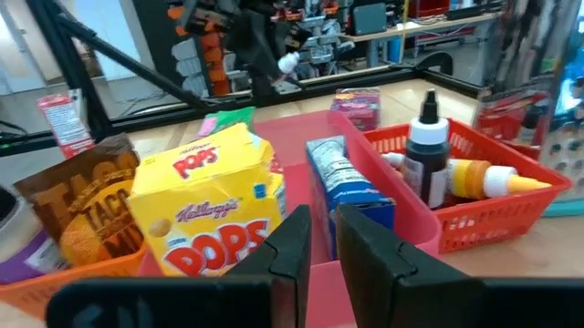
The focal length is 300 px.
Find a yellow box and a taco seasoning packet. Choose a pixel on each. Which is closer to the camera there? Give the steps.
Yellow box: at (207, 199), depth ≈ 13.5 cm
Taco seasoning packet: at (78, 192), depth ≈ 18.3 cm
Depths: 13.5 < 18.3
Answer: yellow box
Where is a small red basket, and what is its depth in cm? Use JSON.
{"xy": [485, 221], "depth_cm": 21.7}
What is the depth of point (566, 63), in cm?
21.6
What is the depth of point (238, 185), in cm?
13.6
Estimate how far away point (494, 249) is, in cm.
23.5
